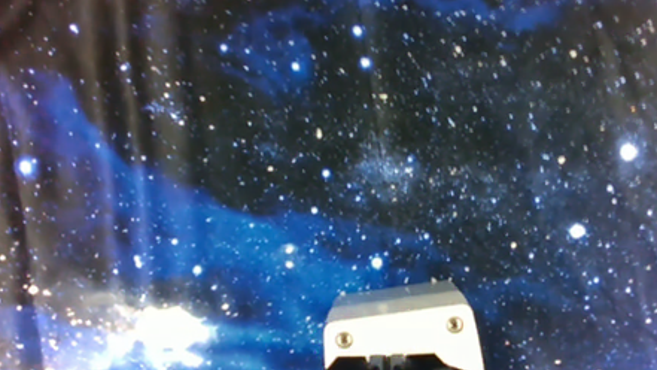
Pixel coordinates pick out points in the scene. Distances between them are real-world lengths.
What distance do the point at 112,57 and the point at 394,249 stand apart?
0.19 metres

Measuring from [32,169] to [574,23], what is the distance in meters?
0.31

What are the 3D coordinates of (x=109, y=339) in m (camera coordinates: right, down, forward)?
(-0.123, 0.087, 0.393)

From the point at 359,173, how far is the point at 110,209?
14.0 cm

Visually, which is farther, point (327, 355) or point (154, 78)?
point (154, 78)

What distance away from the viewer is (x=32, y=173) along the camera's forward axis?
0.39m

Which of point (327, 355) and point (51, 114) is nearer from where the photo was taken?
point (327, 355)

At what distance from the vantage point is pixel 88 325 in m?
0.39

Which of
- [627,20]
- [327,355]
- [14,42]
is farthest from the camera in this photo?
[14,42]

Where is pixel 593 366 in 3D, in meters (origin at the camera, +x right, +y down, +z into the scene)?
(0.152, 0.104, 0.373)

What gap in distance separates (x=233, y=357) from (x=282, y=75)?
0.16 m

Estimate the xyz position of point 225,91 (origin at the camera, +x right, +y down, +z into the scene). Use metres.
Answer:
(-0.057, -0.052, 0.384)

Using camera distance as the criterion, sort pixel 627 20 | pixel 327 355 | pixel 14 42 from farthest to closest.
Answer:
pixel 14 42 > pixel 627 20 > pixel 327 355

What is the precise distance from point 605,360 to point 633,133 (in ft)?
0.43

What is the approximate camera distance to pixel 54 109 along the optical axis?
1.285ft

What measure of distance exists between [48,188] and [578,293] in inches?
11.98

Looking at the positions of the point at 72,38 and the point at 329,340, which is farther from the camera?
the point at 72,38

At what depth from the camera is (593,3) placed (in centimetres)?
36.8

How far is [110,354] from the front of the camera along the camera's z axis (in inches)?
15.48

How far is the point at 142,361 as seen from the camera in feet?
1.28

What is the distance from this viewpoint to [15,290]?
1.297ft

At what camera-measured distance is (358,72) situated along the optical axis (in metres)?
0.38

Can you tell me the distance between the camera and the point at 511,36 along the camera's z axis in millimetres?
372
